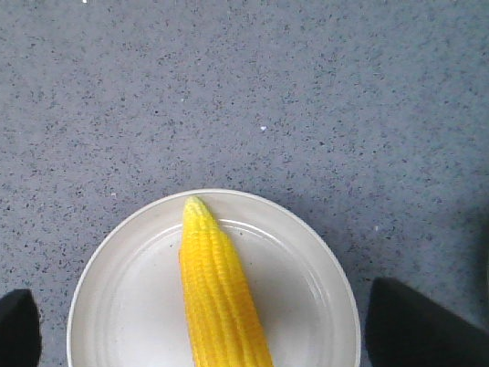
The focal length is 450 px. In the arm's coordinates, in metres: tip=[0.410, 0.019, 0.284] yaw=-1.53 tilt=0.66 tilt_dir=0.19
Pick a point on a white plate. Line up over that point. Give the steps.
White plate: at (128, 347)
Spot straight below the gripper: (227, 322)
Error right in the image ≈ -0.072 m
Error up in the image ≈ -0.017 m
Image right, in the arm's axes = (cos(yaw), sin(yaw)) = (cos(-1.53), sin(-1.53)) = (0.041, -0.999)
Image up, in the arm's axes = (-sin(yaw), cos(yaw)) = (0.999, 0.041)
Move = error right × image right + error up × image up = -0.072 × (0.041, -0.999) + (-0.017) × (0.999, 0.041) = (-0.020, 0.071) m
Target = tip + move = (0.410, 0.019) + (-0.020, 0.071) = (0.390, 0.090) m
Distance to move = √((-0.020)² + 0.071²) = 0.074 m
Lined up before moving (within 0.02 m)? 0.074 ≥ 0.02, so no
